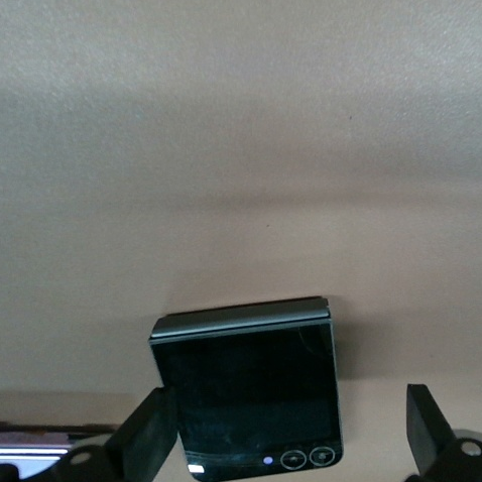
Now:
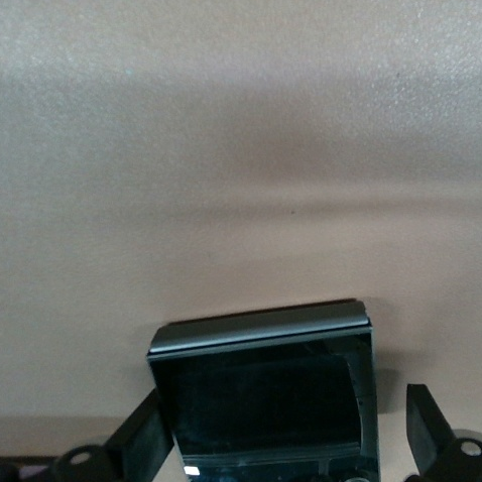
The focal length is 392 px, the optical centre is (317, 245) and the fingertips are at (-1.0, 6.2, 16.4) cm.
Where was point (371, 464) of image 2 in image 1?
[334, 435]
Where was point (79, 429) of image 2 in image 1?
[87, 401]
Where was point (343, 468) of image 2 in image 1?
[311, 438]
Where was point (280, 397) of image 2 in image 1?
[258, 375]
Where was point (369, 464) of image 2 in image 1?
[333, 435]
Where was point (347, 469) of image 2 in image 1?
[315, 439]
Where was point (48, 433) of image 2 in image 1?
[61, 404]
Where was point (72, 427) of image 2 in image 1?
[81, 399]
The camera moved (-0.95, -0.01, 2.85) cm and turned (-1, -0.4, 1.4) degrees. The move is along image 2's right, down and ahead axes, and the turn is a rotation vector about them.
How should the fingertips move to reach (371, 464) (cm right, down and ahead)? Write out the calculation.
In image 1: (334, 435)
Lens distortion: small
With the camera's turn undone = (334, 435) rotated by (1, 0.4, -1.4) degrees = (341, 426)
Parallax in y = 426 − 464 = -38 px
Pixels from centre = 426 − 245 = 181 px
Depth = (focal length × move down − pixels from centre × move ahead) ÷ parallax = (392 × (-0.01) − 181 × 2.85) ÷ (-38) = (-3.92 − 515.85) ÷ (-38) = -519.77 ÷ (-38) = 13.7 cm
Right of the camera = (x − centre x) × depth ÷ focal length = (371 − 317) × 13.7 ÷ 392 = 1.9 cm
Down from the camera = (y − centre y) × depth ÷ focal length = (464 − 245) × 13.7 ÷ 392 = 7.7 cm
Offset = (right, down, depth) − fingertips = (1.9, 7.7, 13.7) − (-1.0, 6.2, 16.4) = (2.9, 1.5, -2.7) cm
Between the fingers? maybe
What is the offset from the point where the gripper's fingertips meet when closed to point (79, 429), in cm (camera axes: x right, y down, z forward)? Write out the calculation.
In image 1: (87, 401)
Lens distortion: small
With the camera's turn undone = (87, 401) rotated by (1, 0.4, -1.4) degrees = (96, 398)
Parallax in y = 398 − 429 = -31 px
Pixels from centre = 398 − 245 = 153 px
Depth = (focal length × move down − pixels from centre × move ahead) ÷ parallax = (392 × (-0.01) − 153 × 2.85) ÷ (-31) = (-3.92 − 436.05) ÷ (-31) = -439.97 ÷ (-31) = 14.2 cm
Right of the camera ≈ -8.8 cm
Down from the camera ≈ 6.7 cm
Offset = (right, down, depth) − fingertips = (-8.8, 6.7, 14.2) − (-1.0, 6.2, 16.4) = (-7.8, 0.5, -2.2) cm
Between the fingers? no
